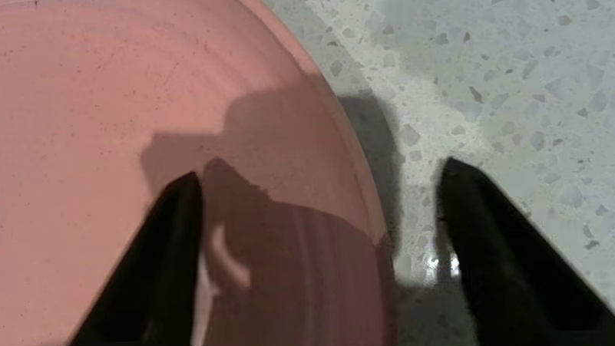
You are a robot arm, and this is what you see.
Q: What's the depth to pixel <90, 30>?
A: 137 mm
Q: What is the true 3D distance from pixel <410, 97> to pixel <368, 288>?
A: 50 mm
Q: Looking at this photo, what's the depth of pixel <570, 93>?
A: 122 mm
Q: For this image, determine the depth of pixel <336, 209>.
A: 118 mm
Q: need distance pixel <336, 209> to pixel <239, 72>
A: 43 mm
Q: How much distance lies between pixel <90, 30> and pixel <396, 25>, point to point?
A: 83 mm
Q: Compute the depth of pixel <368, 288> in camera coordinates.
A: 113 mm
Q: Could you estimate how far pixel <410, 97> is from the camera?
A: 129 mm
